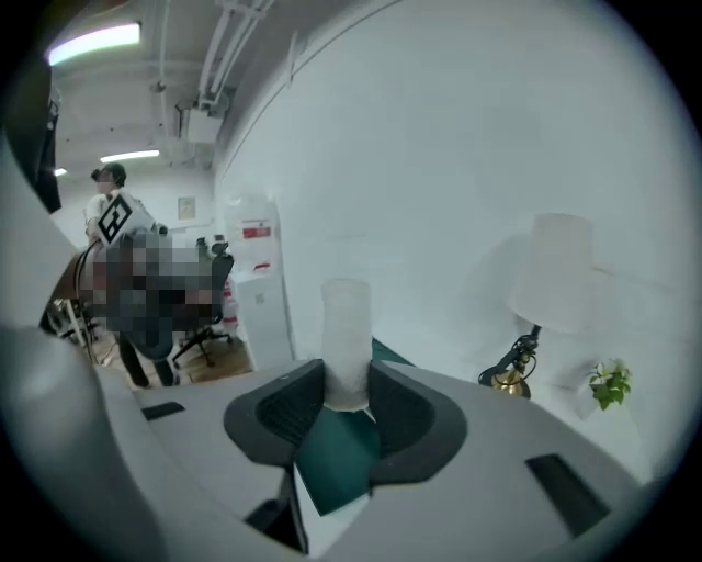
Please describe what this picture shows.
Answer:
A gripper with dark fingers holds a white cylindrical object in a white-walled room, with furnishings and a person wearing a cap in the background.
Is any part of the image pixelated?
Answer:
Yes, an area on the left side of the image is pixelated.
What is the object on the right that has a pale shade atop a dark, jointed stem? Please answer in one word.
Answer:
Lamp
Estimate depth: the point at <329, 228>. Round it.
Answer:
68 centimetres.
how far the cylinder seen at <347, 335> from the point at <425, 274>
Round it.
Answer:
41 centimetres.
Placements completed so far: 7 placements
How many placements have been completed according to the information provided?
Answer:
A total of 7 placements have been completed.
